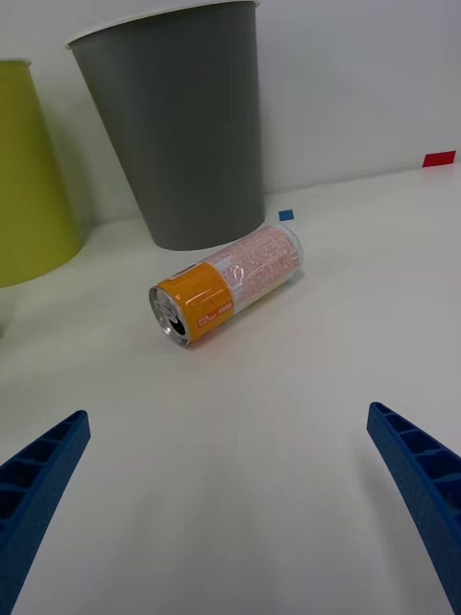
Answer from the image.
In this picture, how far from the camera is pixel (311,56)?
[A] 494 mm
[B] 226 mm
A
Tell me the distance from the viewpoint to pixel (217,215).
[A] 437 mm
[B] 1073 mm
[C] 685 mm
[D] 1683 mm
A
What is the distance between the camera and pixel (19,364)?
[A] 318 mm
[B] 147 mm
A
